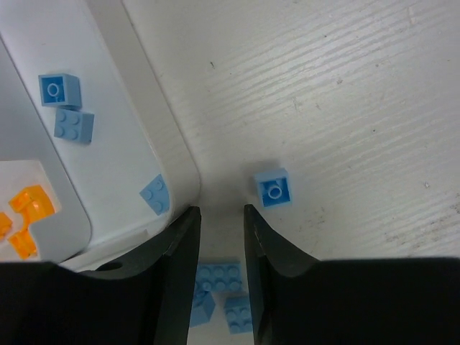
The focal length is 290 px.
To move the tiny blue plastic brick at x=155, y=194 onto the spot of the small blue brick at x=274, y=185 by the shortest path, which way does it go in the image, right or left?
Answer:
right
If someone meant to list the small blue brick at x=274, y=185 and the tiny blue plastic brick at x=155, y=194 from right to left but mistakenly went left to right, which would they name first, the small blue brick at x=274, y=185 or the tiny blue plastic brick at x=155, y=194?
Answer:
the tiny blue plastic brick
